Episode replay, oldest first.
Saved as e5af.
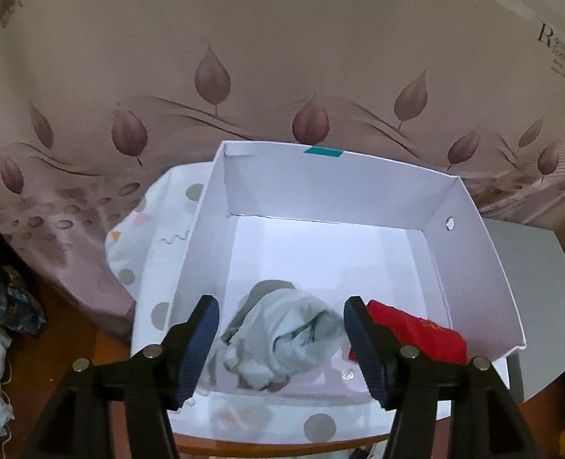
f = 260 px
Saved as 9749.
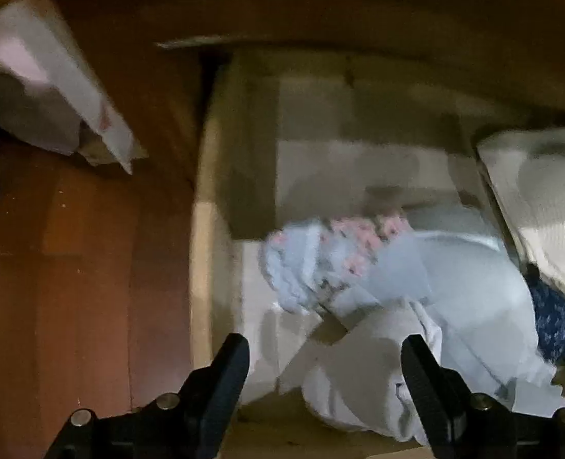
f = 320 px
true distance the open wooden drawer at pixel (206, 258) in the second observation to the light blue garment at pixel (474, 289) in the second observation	144 millimeters
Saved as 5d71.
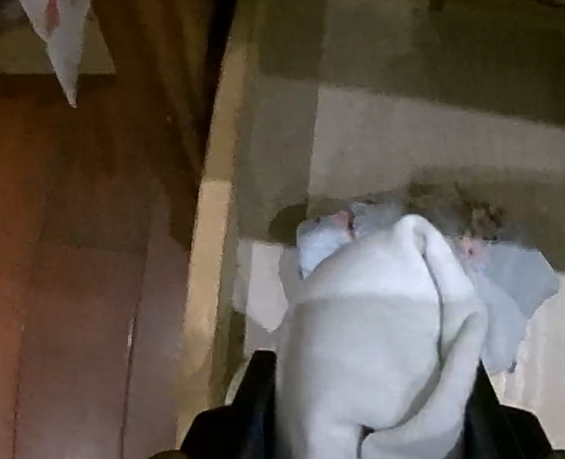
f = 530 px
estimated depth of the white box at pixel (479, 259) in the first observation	229 millimeters
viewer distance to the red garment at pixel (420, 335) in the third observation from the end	207 millimeters
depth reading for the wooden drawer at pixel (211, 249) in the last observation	166 millimeters
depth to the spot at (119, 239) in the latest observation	503 millimeters
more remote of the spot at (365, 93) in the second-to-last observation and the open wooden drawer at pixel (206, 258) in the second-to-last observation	the spot at (365, 93) in the second-to-last observation
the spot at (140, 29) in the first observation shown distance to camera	219 millimeters
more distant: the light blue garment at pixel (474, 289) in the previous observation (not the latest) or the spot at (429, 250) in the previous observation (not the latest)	the spot at (429, 250) in the previous observation (not the latest)
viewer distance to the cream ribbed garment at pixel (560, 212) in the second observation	169 millimeters
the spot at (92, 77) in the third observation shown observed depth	544 millimeters
